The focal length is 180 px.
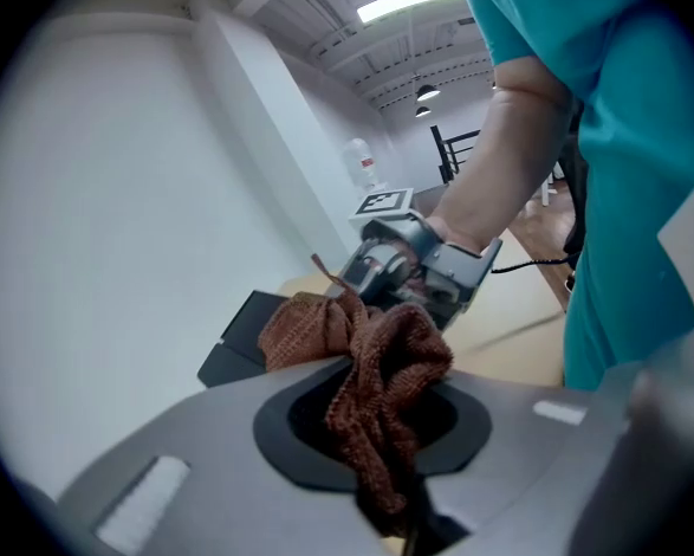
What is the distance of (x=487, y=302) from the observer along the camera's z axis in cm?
31.6

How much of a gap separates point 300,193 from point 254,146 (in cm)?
38.3

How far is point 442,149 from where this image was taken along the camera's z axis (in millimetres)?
2533

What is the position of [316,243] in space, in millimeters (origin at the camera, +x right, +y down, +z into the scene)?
(-192, -216, 1094)

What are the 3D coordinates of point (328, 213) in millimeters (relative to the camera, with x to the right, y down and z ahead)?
(-107, -356, 953)

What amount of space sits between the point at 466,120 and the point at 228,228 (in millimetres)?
6112

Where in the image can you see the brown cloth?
[375, 374]

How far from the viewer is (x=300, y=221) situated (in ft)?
3.369

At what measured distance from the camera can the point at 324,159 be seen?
1.001 meters

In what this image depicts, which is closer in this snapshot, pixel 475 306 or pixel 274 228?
pixel 475 306

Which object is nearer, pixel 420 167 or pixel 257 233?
pixel 257 233

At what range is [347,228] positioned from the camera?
1.084 m

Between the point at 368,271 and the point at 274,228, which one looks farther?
the point at 274,228

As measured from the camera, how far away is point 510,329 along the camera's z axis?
0.813 ft

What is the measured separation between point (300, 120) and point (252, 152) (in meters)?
0.359

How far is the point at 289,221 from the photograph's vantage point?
1020mm

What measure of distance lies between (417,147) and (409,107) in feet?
3.816

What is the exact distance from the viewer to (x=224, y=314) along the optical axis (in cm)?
65.6
